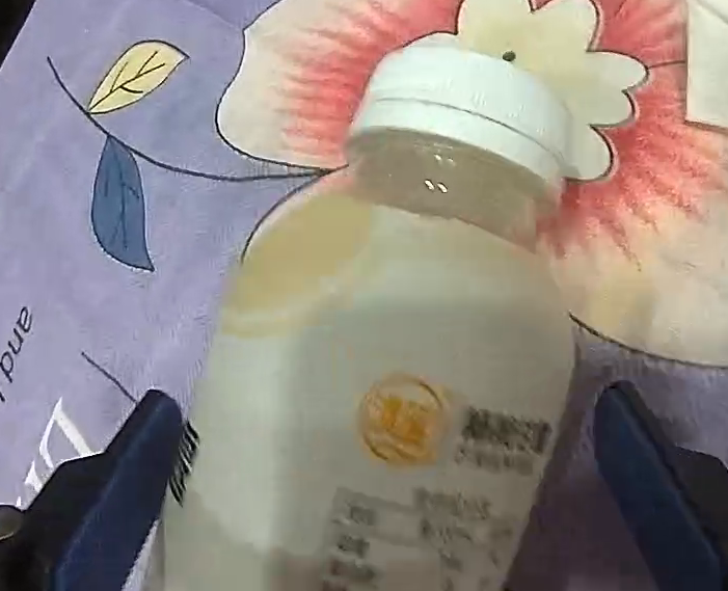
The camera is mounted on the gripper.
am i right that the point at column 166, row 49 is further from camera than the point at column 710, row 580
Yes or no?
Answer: yes
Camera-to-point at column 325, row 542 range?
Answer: around 8.2 cm
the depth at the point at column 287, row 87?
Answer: around 17.4 cm
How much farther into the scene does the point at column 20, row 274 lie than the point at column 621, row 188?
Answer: around 10.1 cm
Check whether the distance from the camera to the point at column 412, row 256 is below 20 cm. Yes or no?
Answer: yes
